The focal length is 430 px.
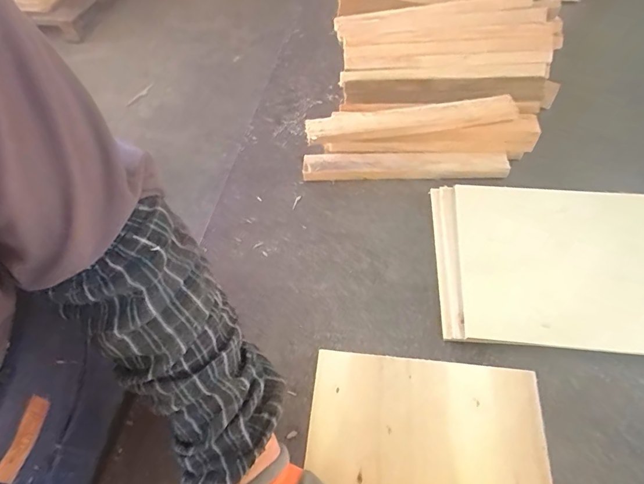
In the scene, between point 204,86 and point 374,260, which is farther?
point 204,86

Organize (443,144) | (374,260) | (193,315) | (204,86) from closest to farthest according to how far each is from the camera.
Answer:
(193,315)
(374,260)
(443,144)
(204,86)

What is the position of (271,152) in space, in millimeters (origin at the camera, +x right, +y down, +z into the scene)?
(-83, -147, 701)

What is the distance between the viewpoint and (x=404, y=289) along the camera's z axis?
0.54 metres

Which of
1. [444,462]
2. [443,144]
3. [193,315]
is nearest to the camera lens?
[193,315]

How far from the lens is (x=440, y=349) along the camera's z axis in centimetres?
49.9

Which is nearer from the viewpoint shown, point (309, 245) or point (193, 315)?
point (193, 315)

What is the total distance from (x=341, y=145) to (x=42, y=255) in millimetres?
464

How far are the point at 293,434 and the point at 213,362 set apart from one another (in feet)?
0.59

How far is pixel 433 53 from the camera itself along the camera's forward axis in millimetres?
660

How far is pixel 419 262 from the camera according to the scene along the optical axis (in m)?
0.56

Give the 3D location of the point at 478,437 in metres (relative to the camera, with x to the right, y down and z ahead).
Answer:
(0.154, 0.192, 0.420)

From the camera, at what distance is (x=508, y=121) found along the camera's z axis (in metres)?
0.62

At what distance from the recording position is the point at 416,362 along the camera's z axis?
45.9 cm

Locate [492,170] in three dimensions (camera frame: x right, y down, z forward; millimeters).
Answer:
(251, -106, 632)

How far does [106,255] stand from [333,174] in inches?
16.24

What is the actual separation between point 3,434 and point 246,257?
0.33m

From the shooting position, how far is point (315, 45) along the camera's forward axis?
2.835 feet

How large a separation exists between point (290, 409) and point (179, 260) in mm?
247

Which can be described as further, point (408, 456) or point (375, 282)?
point (375, 282)

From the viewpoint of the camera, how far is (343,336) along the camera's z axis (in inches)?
20.16

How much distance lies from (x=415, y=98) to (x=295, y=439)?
51.6cm

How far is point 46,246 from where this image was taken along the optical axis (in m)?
0.25
